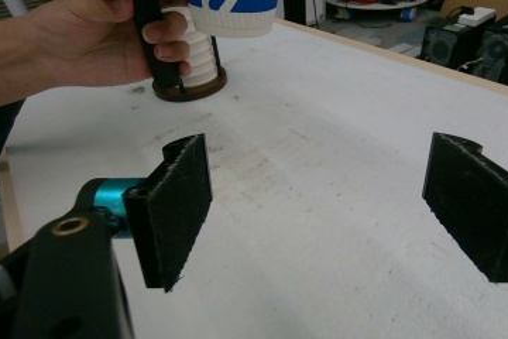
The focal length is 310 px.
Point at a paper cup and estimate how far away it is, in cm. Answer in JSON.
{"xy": [226, 17], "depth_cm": 19.3}
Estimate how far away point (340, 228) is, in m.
0.245
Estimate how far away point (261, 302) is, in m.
0.203
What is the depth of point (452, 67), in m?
1.509
